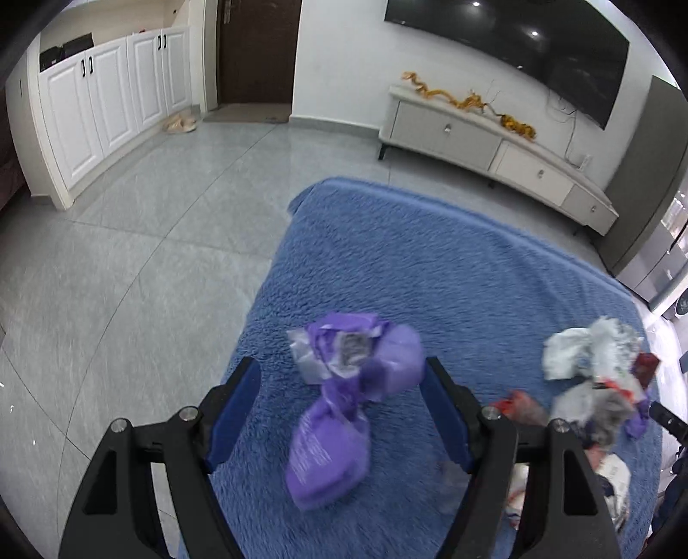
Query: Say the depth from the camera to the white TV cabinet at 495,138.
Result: 104.1 cm
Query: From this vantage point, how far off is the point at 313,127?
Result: 147.1 cm
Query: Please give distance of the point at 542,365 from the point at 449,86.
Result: 157.4 cm
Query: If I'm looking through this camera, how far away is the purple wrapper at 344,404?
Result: 10.3 cm
